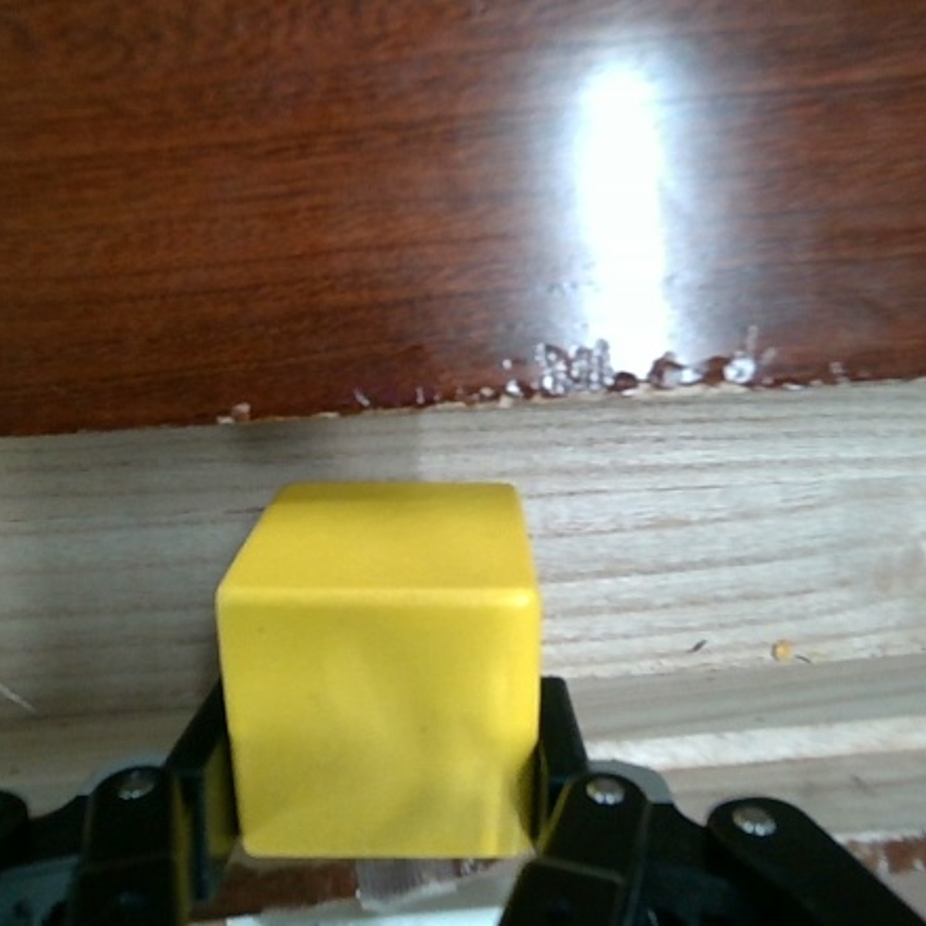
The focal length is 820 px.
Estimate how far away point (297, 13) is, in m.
0.14
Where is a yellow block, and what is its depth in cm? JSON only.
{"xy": [377, 605], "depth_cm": 12.2}
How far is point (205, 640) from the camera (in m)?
0.23
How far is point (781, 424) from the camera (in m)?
0.24
